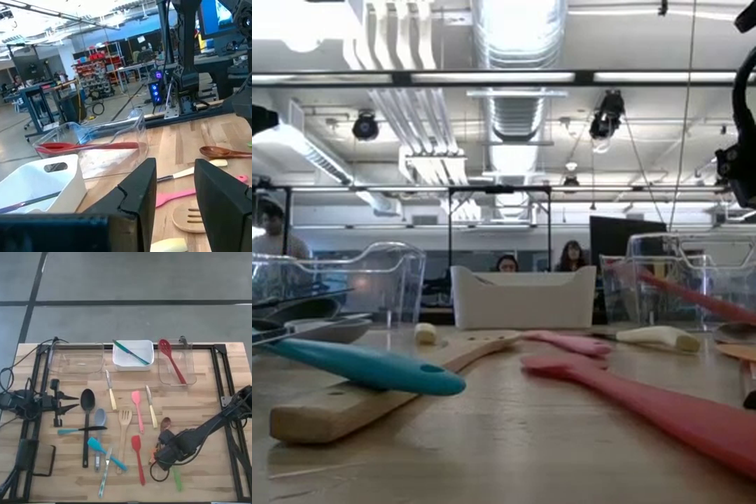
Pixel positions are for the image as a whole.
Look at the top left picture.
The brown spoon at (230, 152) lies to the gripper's right.
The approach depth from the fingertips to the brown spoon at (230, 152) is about 256 mm.
